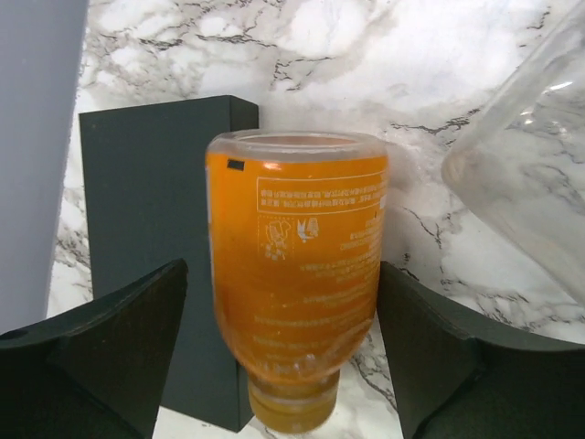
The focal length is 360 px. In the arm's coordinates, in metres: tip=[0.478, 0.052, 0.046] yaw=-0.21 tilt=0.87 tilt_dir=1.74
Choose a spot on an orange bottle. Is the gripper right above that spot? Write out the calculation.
Orange bottle: pixel (297, 198)
Where the gripper would land: (279, 269)
Error right in the image ≈ 0.026 m
Error up in the image ≈ 0.030 m
Image right, in the arm's axes = (cos(yaw), sin(yaw)) = (cos(-0.21), sin(-0.21)) = (0.978, -0.208)
Image up, in the arm's axes = (-sin(yaw), cos(yaw)) = (0.208, 0.978)
Move = error right × image right + error up × image up = 0.026 × (0.978, -0.208) + 0.030 × (0.208, 0.978) = (0.032, 0.024) m
Target = tip + move = (0.478, 0.052) + (0.032, 0.024) = (0.510, 0.076) m
Length of the move = √(0.032² + 0.024²) = 0.040 m
Lined up (within 0.02 m)? 0.040 ≥ 0.02, so no
